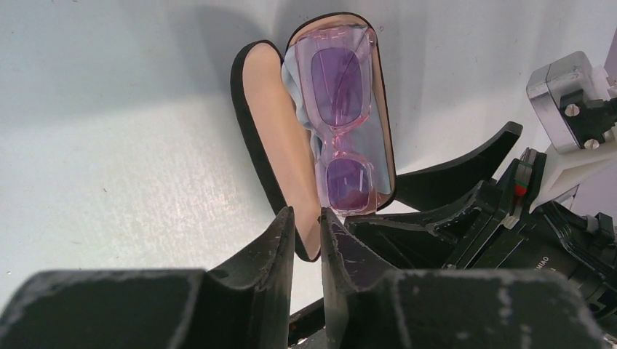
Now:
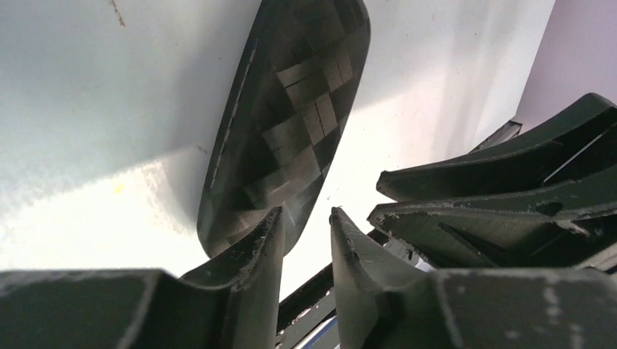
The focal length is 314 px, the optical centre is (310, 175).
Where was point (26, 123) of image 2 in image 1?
[213, 116]
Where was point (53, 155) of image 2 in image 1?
[220, 136]
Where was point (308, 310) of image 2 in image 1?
hidden
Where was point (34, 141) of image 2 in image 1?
[214, 127]
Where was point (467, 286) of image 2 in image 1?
on the gripper
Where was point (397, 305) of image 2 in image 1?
on the gripper
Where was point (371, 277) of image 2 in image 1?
on the gripper
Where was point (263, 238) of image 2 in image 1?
on the gripper
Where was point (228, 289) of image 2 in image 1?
on the gripper
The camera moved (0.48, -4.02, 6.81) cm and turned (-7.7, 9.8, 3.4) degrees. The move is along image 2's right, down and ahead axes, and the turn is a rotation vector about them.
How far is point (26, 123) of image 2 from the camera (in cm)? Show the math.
Same point in image 1: (213, 116)
Lens distortion: small
Without the rotation = (213, 116) rotated by (7.7, -9.8, -3.4) degrees = (140, 73)
Disparity in x = 140 − 26 = 114 px
Pixels from centre = 140 − 310 = -170 px
Depth = (focal length × move right − pixels from centre × move ahead) ÷ disparity = (314 × 0.48 − (-170) × 6.81) ÷ 114 = (150.72 − (-1157.7)) ÷ 114 = 1308.42 ÷ 114 = 11.5 cm
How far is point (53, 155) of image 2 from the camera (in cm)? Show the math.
Same point in image 1: (220, 136)
Lens distortion: small
Without the rotation = (220, 136) rotated by (7.7, -9.8, -3.4) degrees = (151, 95)
Disparity in x = 151 − 53 = 98 px
Pixels from centre = 151 − 310 = -159 px
Depth = (focal length × move right − pixels from centre × move ahead) ÷ disparity = (314 × 0.48 − (-159) × 6.81) ÷ 98 = (150.72 − (-1082.79)) ÷ 98 = 1233.51 ÷ 98 = 12.6 cm
